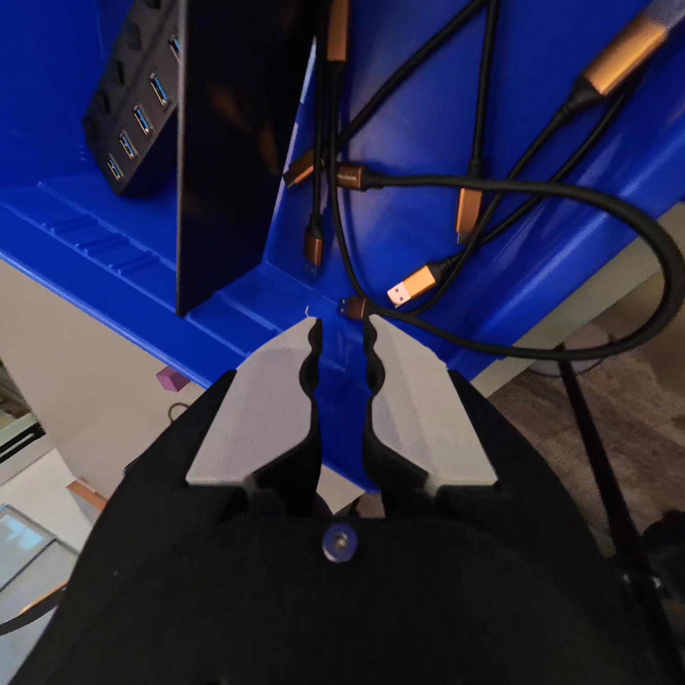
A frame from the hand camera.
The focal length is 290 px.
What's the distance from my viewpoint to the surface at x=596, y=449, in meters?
That's 0.537 meters.

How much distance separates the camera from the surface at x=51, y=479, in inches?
Its depth is about 143.8 inches.

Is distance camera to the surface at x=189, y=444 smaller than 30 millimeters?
no

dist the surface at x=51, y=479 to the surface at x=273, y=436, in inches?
Approximately 213.1 inches.

